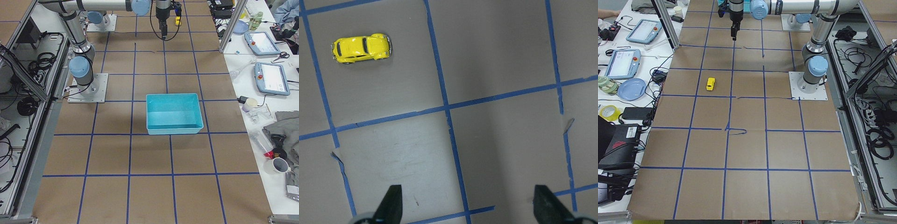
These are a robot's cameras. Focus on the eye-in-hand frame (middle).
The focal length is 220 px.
**Break down the path from the hand to the car at (x=361, y=48) into its three gripper-frame parts. Report lengths in millimetres.**
180 mm to the left, 153 mm up, 266 mm forward.

